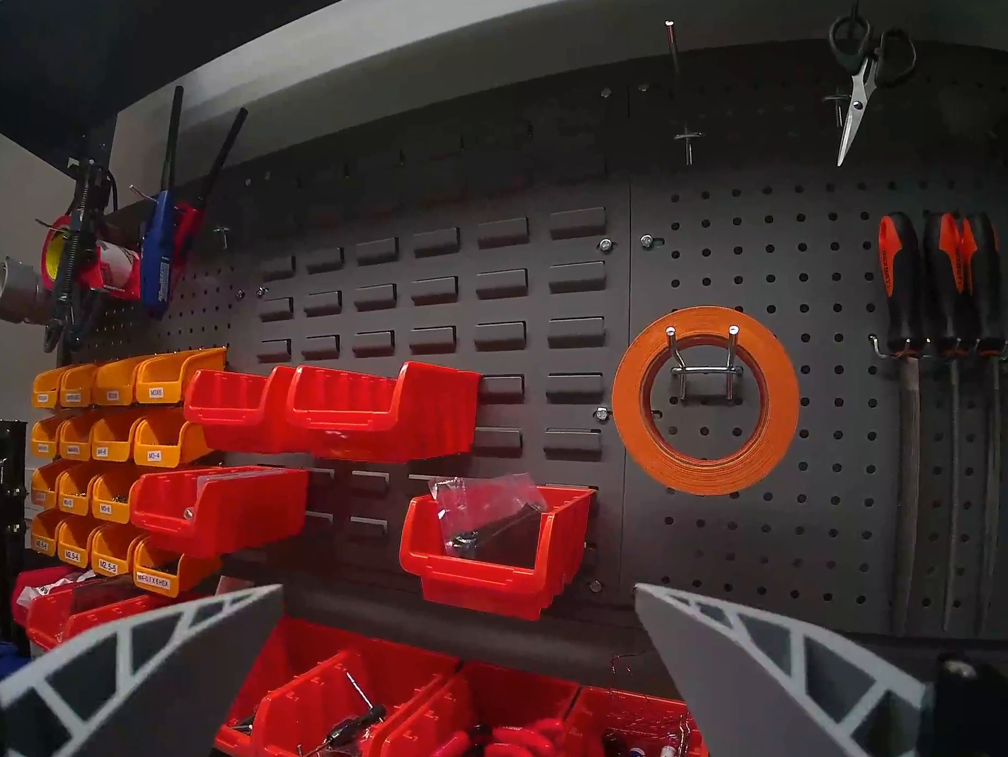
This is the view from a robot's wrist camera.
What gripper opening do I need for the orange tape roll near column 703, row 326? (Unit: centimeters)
11.1 cm

